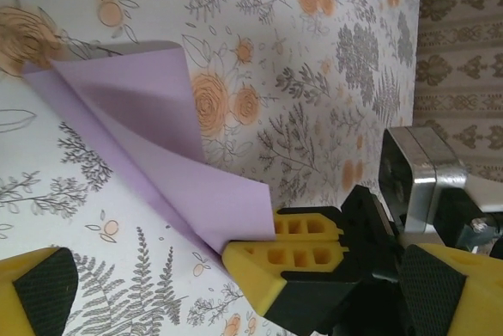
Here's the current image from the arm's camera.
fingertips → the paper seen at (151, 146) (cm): 8.4
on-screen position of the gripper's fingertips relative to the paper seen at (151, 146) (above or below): below
